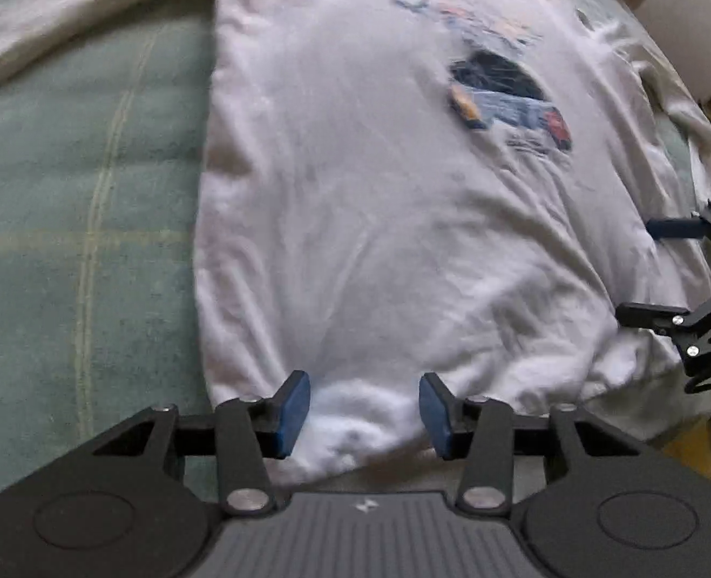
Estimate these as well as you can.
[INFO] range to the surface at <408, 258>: 186 millimeters
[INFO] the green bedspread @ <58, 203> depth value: 152 millimeters
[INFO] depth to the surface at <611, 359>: 204 millimeters
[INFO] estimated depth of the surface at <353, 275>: 177 millimeters
